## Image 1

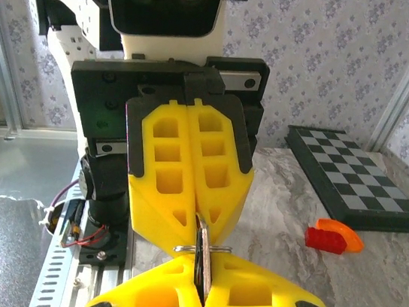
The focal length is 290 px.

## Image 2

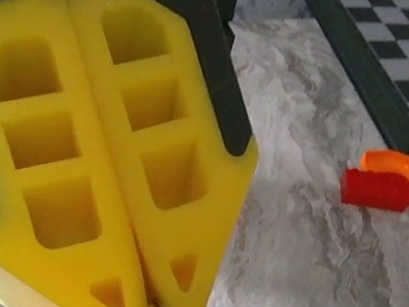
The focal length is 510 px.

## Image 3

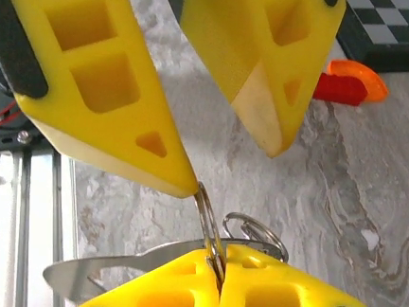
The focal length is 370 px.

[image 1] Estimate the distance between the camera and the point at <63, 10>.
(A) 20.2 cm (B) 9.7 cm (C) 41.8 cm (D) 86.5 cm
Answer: (C) 41.8 cm
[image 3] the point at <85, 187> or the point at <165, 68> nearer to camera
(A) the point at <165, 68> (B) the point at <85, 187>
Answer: (B) the point at <85, 187>
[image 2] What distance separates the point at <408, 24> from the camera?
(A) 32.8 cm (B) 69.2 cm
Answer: (B) 69.2 cm
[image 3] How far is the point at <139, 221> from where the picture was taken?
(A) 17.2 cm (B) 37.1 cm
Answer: (B) 37.1 cm
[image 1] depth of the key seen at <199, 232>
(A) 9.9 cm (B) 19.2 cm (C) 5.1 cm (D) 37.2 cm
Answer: (A) 9.9 cm
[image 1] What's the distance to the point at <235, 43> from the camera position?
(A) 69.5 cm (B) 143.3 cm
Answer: (A) 69.5 cm
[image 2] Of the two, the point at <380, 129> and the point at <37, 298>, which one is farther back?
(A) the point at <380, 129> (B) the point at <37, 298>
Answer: (A) the point at <380, 129>
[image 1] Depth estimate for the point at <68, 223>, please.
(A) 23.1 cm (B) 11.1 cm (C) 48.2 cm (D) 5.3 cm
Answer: (C) 48.2 cm
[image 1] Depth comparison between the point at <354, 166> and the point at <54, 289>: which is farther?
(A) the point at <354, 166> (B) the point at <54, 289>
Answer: (A) the point at <354, 166>
